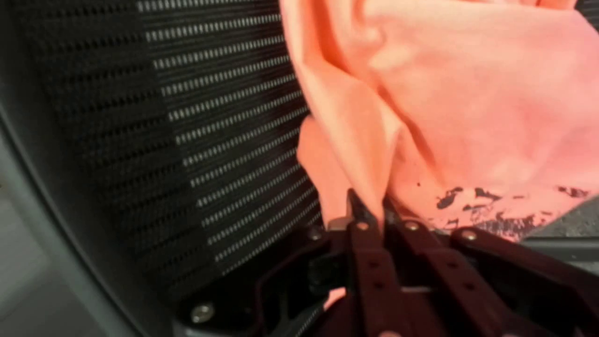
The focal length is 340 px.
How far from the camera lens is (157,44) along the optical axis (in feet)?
0.45

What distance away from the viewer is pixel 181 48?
0.14 meters

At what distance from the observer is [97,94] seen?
12.1 cm

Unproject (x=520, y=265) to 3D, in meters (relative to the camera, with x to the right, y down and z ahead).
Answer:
(0.066, 0.029, 0.103)

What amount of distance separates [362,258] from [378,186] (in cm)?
5.0

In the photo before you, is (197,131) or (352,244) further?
(197,131)

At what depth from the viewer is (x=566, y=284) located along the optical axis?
3.74 inches

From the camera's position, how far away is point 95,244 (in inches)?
4.80

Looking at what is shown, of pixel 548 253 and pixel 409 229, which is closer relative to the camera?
pixel 409 229

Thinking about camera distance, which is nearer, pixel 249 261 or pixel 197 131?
pixel 249 261

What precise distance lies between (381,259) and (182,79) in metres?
0.11

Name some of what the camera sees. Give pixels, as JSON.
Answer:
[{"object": "pink cloth", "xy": [467, 116]}]

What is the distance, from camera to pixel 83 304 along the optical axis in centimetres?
12.5

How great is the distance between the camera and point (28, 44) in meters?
0.11

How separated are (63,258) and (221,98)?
0.09 metres

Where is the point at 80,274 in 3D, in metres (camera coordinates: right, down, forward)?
(-0.078, 0.037, 0.121)

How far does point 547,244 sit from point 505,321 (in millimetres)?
376

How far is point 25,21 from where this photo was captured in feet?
0.34
